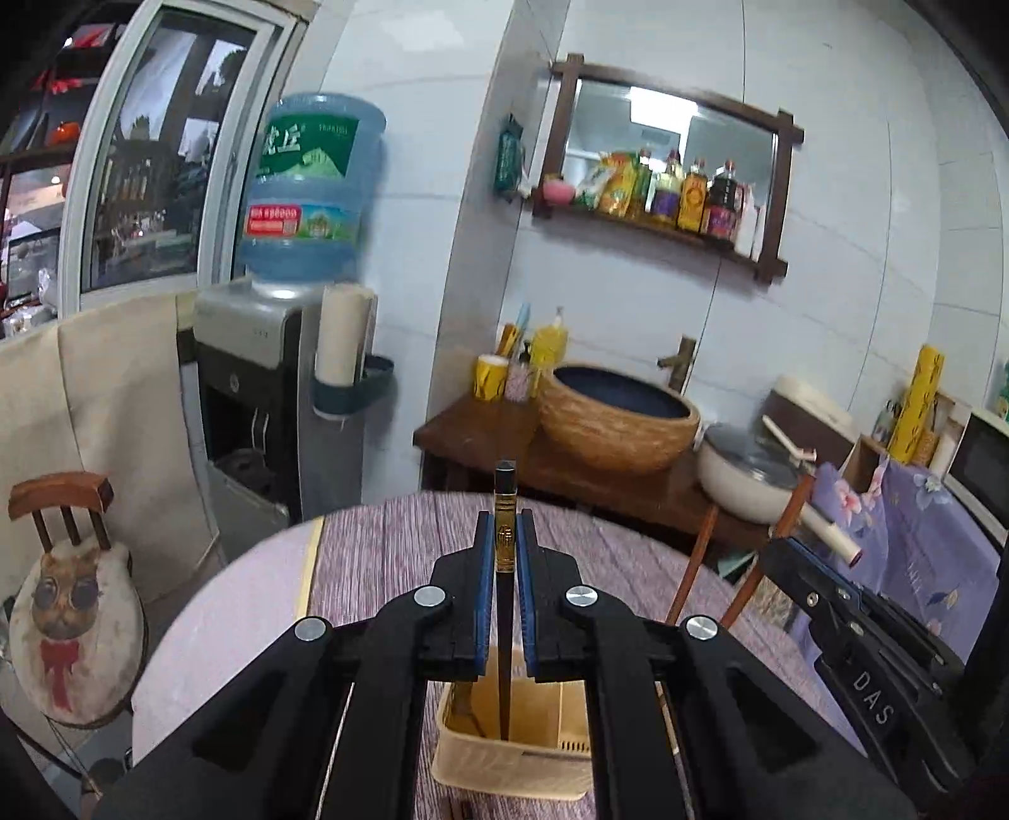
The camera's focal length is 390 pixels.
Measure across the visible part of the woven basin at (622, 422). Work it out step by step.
Physical size ≈ 33.5 cm
Edge pixels: (538, 396), (688, 446)
Apparent size = sqrt((688 - 538)^2 + (446 - 396)^2) = 158 px
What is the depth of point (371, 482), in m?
0.964
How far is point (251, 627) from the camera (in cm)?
29.3
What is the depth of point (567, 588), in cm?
8.3
